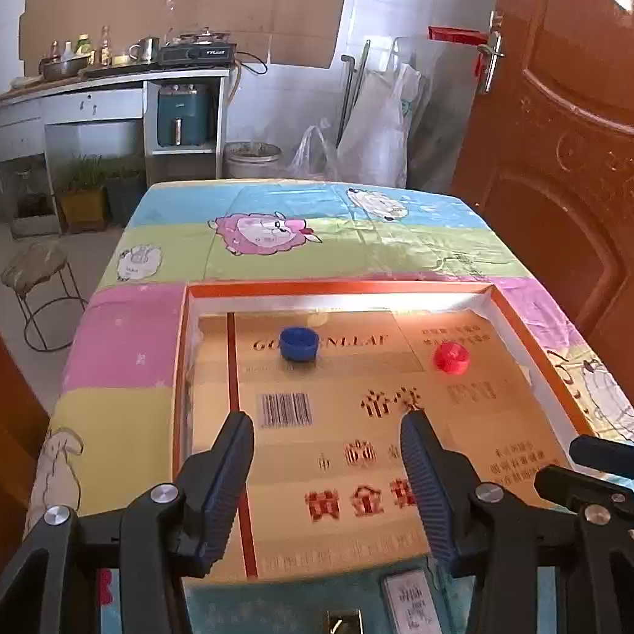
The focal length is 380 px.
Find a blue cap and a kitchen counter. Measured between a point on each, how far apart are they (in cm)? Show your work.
Blue cap: pixel (297, 343), depth ≈ 28.9 cm
Kitchen counter: pixel (105, 89), depth ≈ 112.3 cm
Offset in the image plane ≈ 131.6 cm
Depth offset = 112.3 − 28.9 = 83.4 cm
Straight-line distance = √(offset in the image plane² + depth offset²) = √(131.6² + 83.4²) = 155.8 cm
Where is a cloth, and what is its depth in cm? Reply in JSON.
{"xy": [123, 336], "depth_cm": 28.4}
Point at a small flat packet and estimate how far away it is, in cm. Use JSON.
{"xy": [417, 628], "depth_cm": 15.2}
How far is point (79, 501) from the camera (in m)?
0.177
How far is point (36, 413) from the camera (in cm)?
20.5
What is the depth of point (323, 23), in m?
1.502
